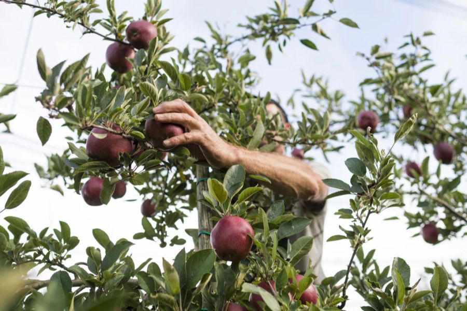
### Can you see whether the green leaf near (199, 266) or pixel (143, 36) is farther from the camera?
pixel (143, 36)

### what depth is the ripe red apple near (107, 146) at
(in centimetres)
116.1

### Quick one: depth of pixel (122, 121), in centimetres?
112.9

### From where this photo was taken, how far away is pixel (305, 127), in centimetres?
167.9

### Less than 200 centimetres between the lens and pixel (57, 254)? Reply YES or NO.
YES

